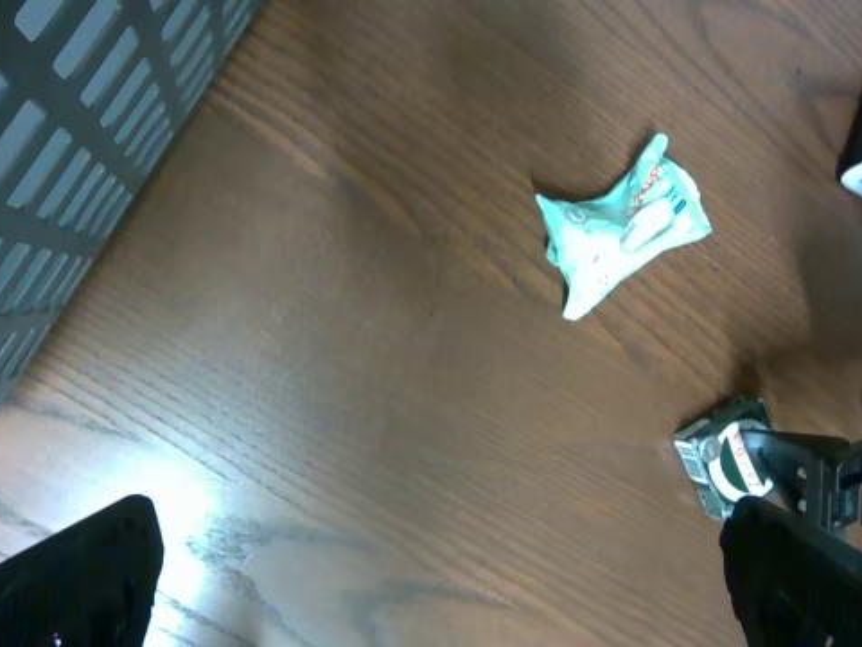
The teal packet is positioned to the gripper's right.
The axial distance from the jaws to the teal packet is 10.7 inches.
